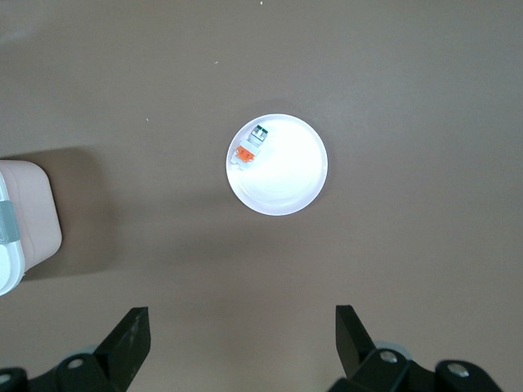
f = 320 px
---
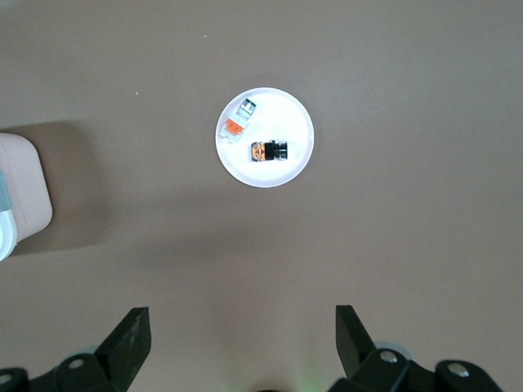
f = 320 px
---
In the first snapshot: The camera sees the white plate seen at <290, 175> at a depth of 58.7 centimeters.
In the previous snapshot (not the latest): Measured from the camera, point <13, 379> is 9.5 centimeters away.
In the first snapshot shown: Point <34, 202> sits 55.2 centimeters from the camera.
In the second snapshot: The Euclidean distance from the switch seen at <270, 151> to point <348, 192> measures 17.4 centimeters.
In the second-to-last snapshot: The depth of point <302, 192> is 58.9 centimeters.
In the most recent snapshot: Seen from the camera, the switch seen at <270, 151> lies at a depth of 58.8 centimeters.
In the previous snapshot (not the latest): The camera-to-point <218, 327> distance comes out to 64.9 centimeters.
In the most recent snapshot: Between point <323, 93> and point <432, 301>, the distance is 48.2 centimeters.
